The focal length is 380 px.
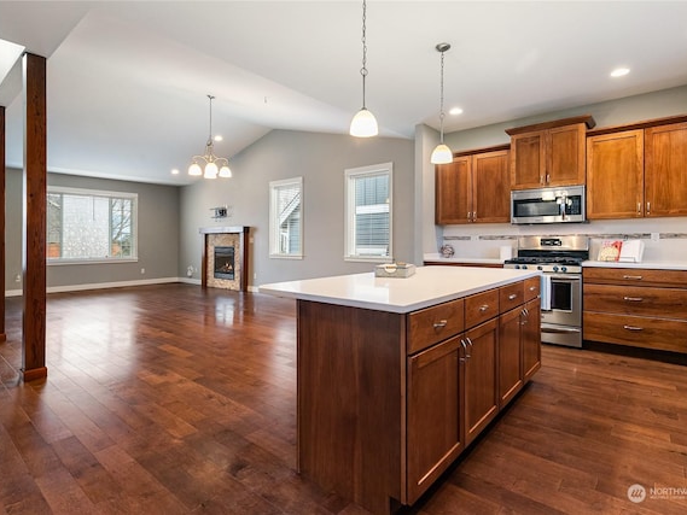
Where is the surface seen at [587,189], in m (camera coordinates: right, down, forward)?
(2.65, -0.74, 4.28)

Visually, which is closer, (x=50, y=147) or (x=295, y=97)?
(x=295, y=97)

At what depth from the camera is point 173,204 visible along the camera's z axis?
1026 cm

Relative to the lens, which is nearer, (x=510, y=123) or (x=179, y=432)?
(x=179, y=432)

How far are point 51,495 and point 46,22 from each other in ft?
9.76

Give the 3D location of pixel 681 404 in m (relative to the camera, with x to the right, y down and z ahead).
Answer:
(2.31, 1.01, 2.71)

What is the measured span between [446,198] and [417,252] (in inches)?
33.9

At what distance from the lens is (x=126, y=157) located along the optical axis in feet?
25.4

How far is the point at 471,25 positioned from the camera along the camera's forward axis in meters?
2.83

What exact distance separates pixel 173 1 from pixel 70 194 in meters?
7.73

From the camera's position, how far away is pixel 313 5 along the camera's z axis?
2.58 m

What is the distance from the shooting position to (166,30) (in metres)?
2.89

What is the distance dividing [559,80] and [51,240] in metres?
9.57

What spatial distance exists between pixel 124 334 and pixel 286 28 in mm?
3808

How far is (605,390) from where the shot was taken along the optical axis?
9.73ft

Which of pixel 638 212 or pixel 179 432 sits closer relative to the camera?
pixel 179 432

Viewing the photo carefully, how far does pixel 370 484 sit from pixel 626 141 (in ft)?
14.1

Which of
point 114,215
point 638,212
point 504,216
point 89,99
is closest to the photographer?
point 638,212

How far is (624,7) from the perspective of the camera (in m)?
2.61

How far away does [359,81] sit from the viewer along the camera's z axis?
3781 mm

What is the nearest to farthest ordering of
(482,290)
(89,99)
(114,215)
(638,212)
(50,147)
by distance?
1. (482,290)
2. (638,212)
3. (89,99)
4. (50,147)
5. (114,215)

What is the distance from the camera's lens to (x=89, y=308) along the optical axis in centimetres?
629

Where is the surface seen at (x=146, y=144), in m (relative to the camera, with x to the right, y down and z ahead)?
(-3.86, -2.22, 7.37)
